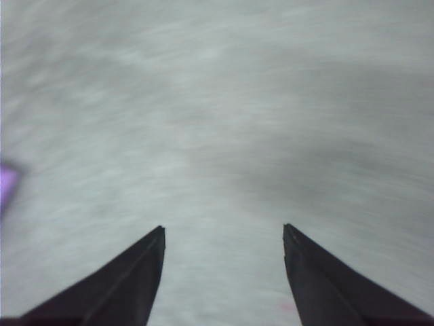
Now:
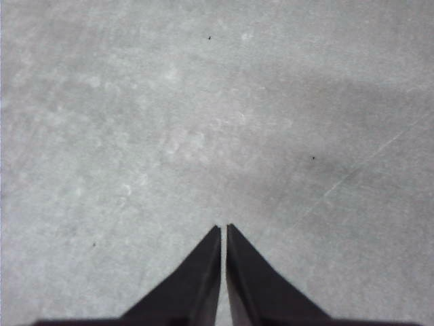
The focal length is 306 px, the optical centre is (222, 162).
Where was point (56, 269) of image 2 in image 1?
[87, 249]
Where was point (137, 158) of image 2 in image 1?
[168, 140]
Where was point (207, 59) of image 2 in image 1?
[240, 38]
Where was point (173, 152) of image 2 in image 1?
[204, 135]
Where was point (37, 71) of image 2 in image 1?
[65, 49]
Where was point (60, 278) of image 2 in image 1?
[91, 257]
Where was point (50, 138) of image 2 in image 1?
[79, 118]
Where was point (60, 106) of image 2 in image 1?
[88, 86]
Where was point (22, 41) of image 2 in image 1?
[48, 18]
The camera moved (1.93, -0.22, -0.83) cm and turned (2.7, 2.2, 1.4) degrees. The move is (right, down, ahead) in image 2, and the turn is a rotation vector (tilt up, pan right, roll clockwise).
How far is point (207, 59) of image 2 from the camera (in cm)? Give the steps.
Match in image 1: (240, 38)
Lens distortion: small
Corrected for the turn = (240, 38) rotated by (-2.7, -2.2, -1.4) degrees = (225, 54)
Disparity in x = 225 - 207 = 18 px
Pixels from centre = 225 - 222 = 3 px
Depth = (focal length * move right - pixels from centre * move ahead) / disparity = (306 * 1.93 - 3 * (-0.83)) / 18 = (590.58 - (-2.49)) / 18 = 593.07 / 18 = 32.9 cm
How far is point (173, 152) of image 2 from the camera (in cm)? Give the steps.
Match in image 1: (204, 135)
Lens distortion: small
Corrected for the turn = (204, 135) rotated by (-2.7, -2.2, -1.4) degrees = (192, 150)
Disparity in x = 192 - 173 = 19 px
Pixels from centre = 192 - 222 = -30 px
Depth = (focal length * move right - pixels from centre * move ahead) / disparity = (306 * 1.93 - (-30) * (-0.83)) / 19 = (590.58 - 24.9) / 19 = 565.68 / 19 = 29.8 cm
